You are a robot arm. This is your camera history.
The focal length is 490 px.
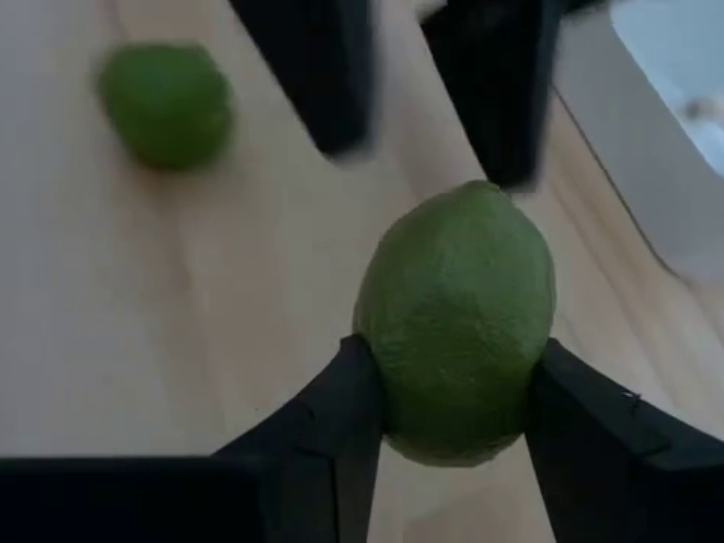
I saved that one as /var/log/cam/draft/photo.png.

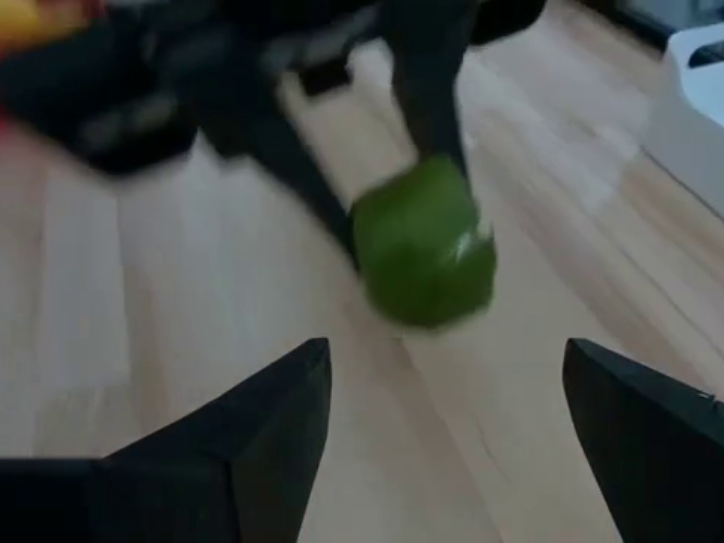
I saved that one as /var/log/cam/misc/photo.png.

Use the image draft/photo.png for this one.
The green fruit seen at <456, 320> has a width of 0.038 m.
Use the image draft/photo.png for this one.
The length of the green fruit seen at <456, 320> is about 0.057 m.
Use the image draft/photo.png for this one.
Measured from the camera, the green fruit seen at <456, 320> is 0.087 m away.
